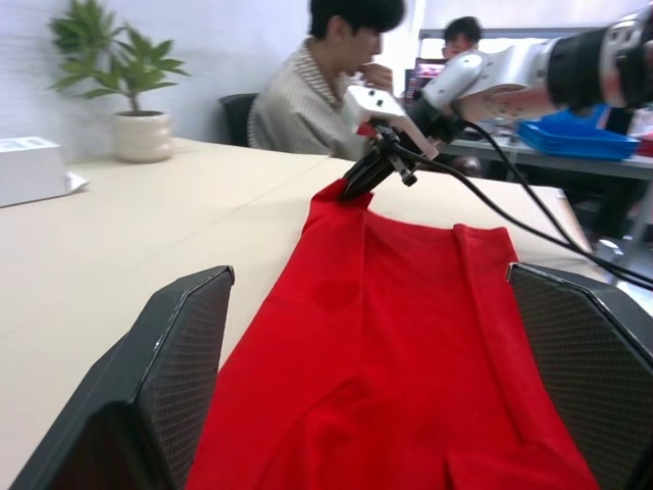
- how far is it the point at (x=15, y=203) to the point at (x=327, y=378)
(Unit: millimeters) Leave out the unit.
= 485
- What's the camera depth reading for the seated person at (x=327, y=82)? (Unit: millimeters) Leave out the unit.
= 1055
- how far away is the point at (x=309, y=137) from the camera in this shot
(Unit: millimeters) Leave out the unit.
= 1011
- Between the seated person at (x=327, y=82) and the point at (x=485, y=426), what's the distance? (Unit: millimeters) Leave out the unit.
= 1000
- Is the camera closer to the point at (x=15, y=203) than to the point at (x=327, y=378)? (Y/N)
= N.
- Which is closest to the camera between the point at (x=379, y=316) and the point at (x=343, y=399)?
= point at (x=343, y=399)
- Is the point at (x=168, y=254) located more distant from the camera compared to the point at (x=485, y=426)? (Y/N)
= Y.
